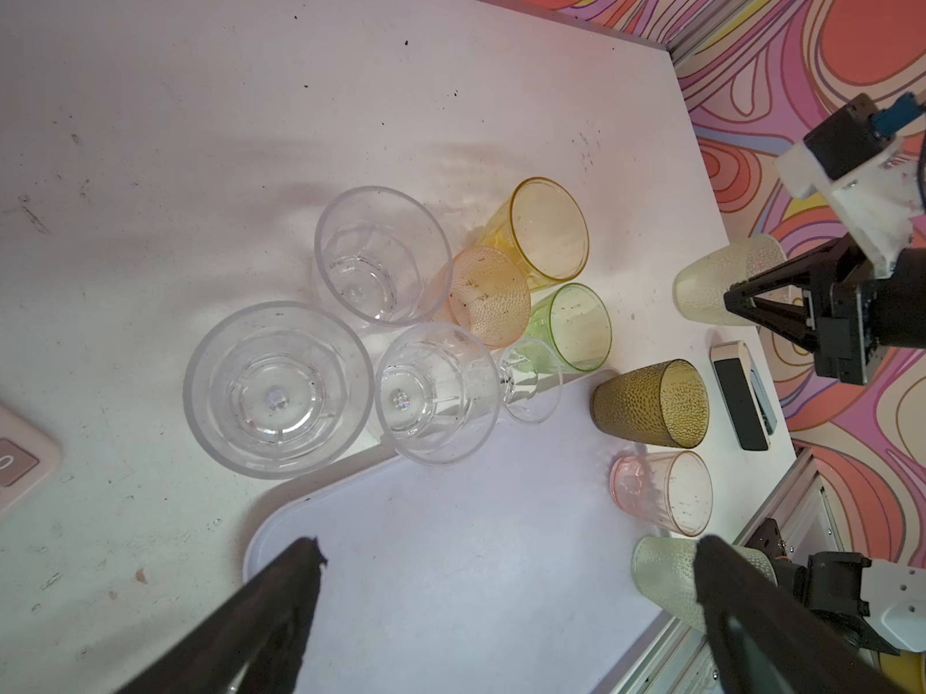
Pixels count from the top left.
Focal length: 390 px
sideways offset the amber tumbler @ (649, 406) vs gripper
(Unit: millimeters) right by 132 mm
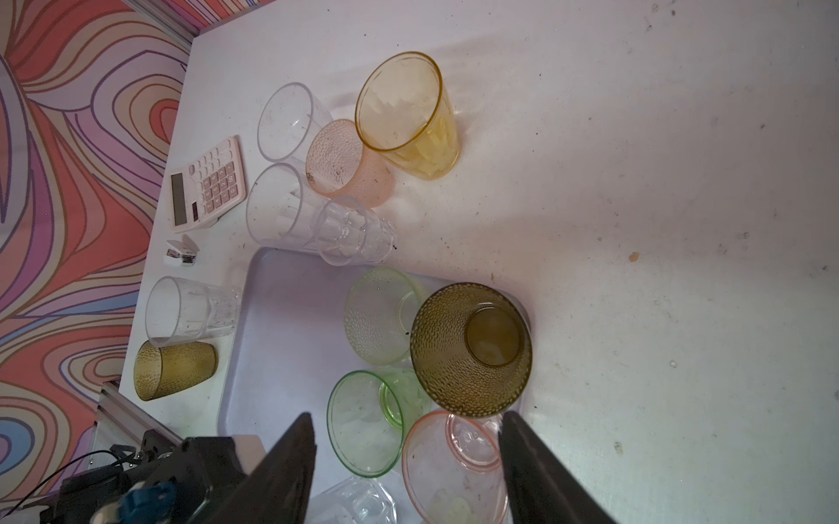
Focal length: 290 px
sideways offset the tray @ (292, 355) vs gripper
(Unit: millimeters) left by 136 mm
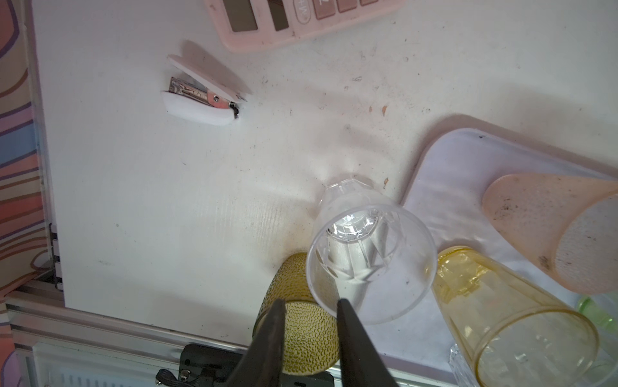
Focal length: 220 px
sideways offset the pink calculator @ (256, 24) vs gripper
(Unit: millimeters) left by 36 mm
